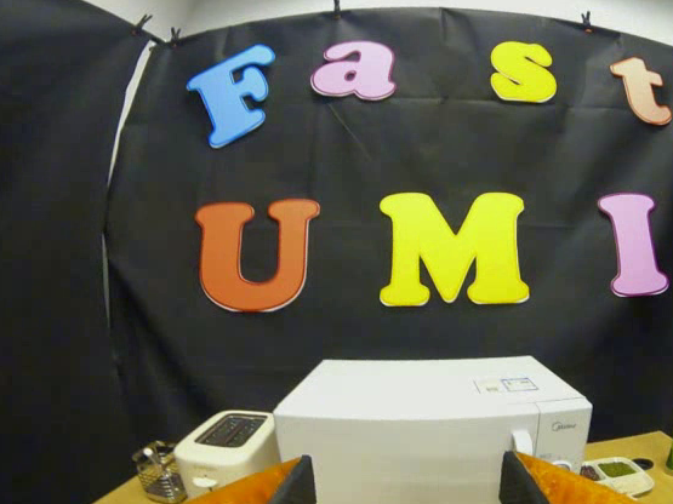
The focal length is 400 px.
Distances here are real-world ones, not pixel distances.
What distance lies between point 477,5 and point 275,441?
1.32 metres

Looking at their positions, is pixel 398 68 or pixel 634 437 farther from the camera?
pixel 398 68

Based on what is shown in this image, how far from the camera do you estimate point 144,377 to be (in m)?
0.87

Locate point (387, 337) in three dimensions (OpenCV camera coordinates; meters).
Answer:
(0.108, 0.210, 0.815)

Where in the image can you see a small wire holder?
(160,470)

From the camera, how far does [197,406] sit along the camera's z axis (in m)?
0.85

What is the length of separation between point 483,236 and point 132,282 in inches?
33.22

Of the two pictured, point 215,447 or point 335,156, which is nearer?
point 215,447

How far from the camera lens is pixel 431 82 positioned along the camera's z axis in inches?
34.38

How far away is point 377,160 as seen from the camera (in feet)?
2.88

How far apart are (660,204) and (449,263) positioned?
0.57m

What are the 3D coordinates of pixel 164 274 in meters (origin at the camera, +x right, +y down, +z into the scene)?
(-0.422, 0.050, 0.879)

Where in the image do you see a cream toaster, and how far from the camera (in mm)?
(228, 450), 442 mm

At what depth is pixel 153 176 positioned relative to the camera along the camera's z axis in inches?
36.07

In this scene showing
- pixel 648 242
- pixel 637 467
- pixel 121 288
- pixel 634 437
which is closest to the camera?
pixel 637 467

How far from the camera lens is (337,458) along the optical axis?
39.0cm

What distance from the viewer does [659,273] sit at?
0.68 m

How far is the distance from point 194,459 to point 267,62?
3.402 feet

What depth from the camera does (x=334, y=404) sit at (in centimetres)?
43.1
